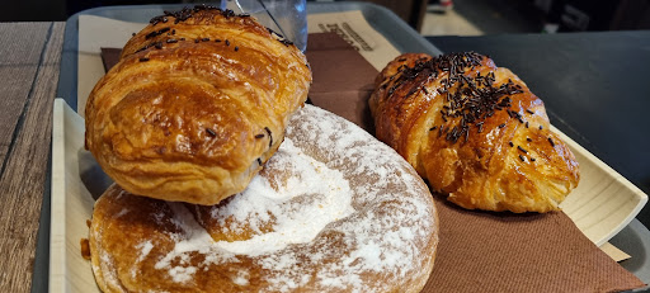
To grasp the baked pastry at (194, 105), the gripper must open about 88 mm.
